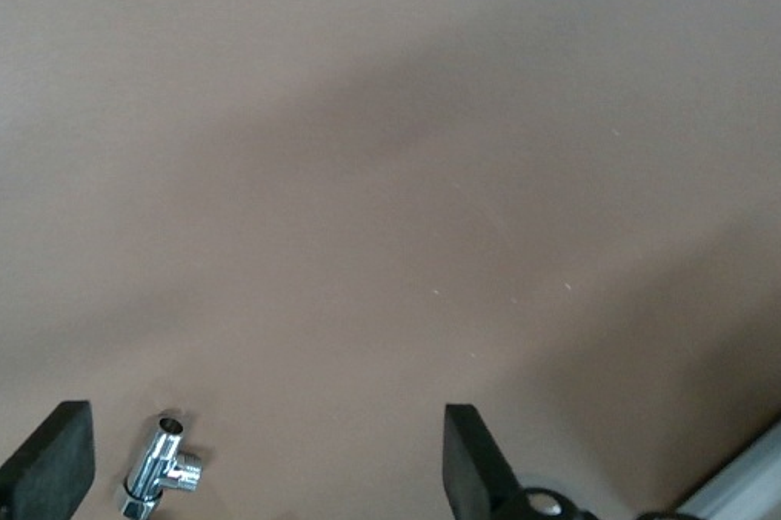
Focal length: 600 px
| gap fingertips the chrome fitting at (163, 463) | 8 in. |
